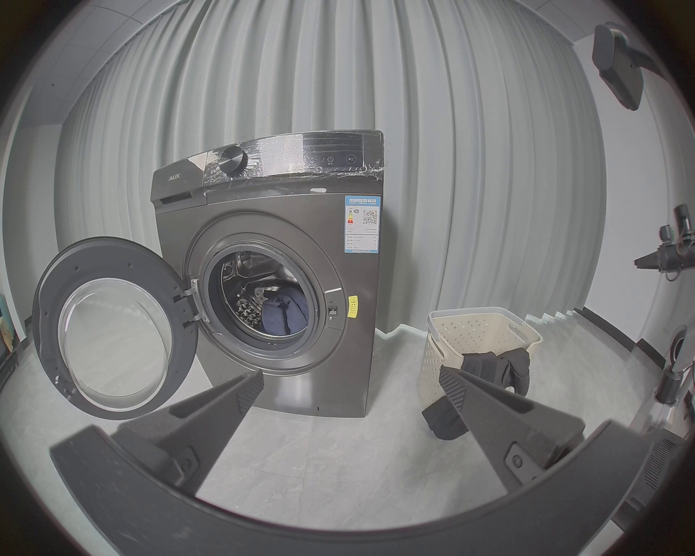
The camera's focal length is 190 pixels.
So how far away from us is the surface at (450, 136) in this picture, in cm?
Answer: About 69.5 cm from the camera.
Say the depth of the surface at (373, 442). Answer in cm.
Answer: Maybe 50.0 cm.
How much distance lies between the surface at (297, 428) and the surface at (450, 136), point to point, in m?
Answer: Somewhere around 1.388 m.
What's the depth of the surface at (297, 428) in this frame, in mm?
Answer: 544 mm.
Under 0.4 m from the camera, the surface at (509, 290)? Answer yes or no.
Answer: No.
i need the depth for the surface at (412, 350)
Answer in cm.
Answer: 94.1 cm, roughly.
